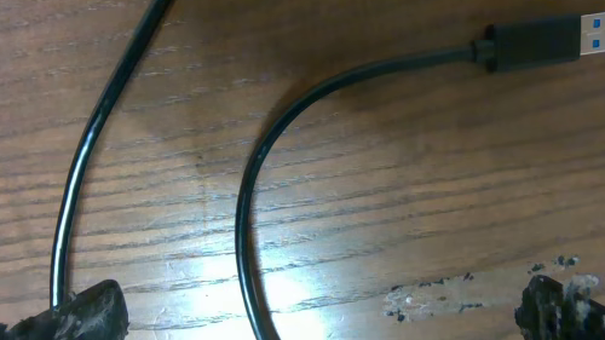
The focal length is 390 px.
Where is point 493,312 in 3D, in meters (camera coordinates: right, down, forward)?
(0.074, 0.055, 0.148)

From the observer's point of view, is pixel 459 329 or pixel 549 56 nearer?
pixel 549 56

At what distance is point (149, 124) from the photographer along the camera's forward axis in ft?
0.449

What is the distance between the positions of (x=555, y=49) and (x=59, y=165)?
171 millimetres

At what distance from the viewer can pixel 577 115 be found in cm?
13.1

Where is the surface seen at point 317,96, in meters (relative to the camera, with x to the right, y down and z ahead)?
(0.005, -0.025, 0.131)

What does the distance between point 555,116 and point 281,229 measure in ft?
0.340

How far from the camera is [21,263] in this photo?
0.149 meters

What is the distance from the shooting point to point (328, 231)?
5.63 inches

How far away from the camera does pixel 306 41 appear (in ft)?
0.424

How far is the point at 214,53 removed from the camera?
0.131 meters

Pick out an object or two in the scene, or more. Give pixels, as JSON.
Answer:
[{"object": "black cable", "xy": [241, 206]}]

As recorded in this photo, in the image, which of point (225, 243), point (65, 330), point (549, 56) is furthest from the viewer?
point (225, 243)

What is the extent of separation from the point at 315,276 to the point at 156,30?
0.102 m

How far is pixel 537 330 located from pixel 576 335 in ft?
0.045

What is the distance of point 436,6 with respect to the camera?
125 millimetres

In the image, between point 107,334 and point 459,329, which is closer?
point 107,334

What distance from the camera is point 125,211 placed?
0.472ft
